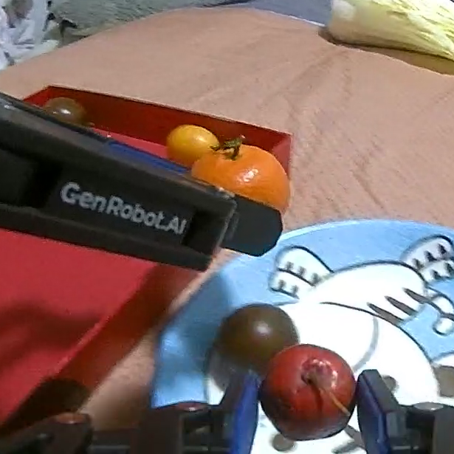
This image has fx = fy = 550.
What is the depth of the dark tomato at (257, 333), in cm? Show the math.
Actual size ≈ 3.2 cm
Endpoints: (227, 359), (283, 312)
Apparent size = √((283 - 227)² + (359 - 312)²) = 73 px
Depth = focal length · actual size / apparent size = 550 · 3.2 / 73 = 24.1 cm
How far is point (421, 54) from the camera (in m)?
0.56
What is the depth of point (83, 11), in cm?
98.4
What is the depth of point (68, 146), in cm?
9.5
